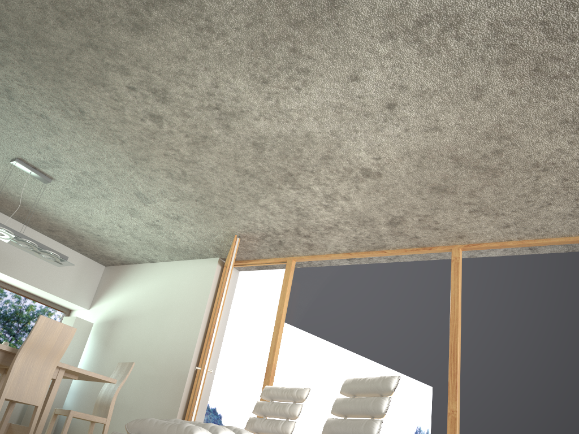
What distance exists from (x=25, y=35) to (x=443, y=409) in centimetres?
420

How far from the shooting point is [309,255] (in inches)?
222

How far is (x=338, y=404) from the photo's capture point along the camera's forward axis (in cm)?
354

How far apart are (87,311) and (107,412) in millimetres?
2324

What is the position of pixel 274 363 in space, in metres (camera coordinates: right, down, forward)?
(-0.16, 1.68, 5.21)

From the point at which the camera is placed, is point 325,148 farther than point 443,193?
No

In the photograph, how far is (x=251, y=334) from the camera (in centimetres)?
2188

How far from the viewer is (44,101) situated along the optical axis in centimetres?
391

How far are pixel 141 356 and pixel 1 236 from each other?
7.37ft

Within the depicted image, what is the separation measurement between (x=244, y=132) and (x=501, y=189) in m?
2.02

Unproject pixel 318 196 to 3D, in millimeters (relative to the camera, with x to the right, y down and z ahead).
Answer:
(258, -50, 4441)

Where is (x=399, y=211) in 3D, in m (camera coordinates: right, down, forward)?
(0.97, 0.09, 4.42)

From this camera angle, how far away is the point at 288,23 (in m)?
2.81

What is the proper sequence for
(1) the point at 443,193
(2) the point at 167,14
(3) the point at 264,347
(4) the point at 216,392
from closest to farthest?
(2) the point at 167,14, (1) the point at 443,193, (4) the point at 216,392, (3) the point at 264,347

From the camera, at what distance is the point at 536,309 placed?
4.15 meters

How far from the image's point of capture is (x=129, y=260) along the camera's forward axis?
6939mm

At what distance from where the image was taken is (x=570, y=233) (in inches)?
166

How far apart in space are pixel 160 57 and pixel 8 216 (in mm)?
4195

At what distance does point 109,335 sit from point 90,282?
97 centimetres

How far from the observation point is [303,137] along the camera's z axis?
3711 millimetres

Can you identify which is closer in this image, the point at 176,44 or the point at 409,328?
the point at 176,44

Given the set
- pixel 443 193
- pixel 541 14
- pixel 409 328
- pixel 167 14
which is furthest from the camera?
pixel 409 328

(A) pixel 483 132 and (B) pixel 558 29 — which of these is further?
(A) pixel 483 132
